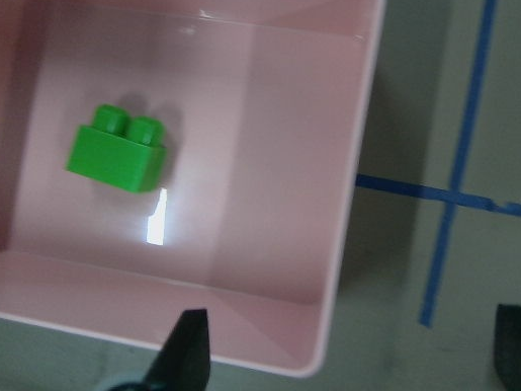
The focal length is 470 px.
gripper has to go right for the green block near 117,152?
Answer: No
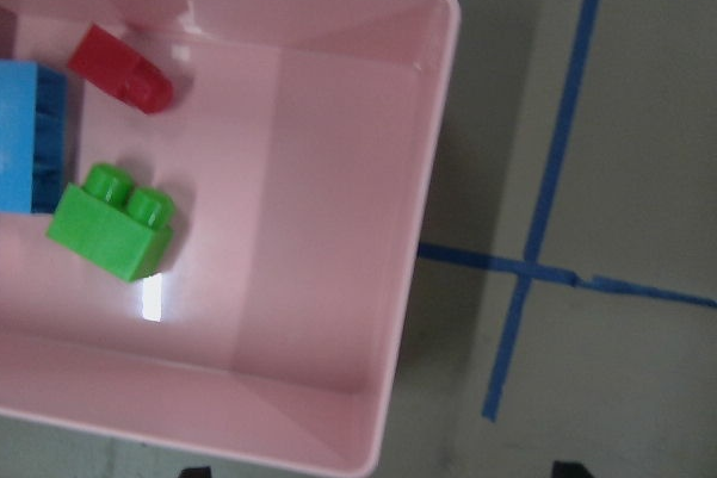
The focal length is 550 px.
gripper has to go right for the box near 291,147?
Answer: No
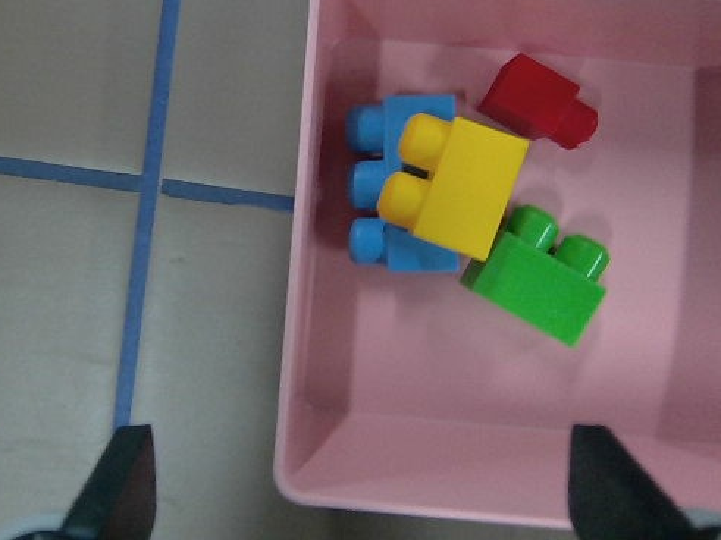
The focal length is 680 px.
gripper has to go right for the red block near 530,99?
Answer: Yes
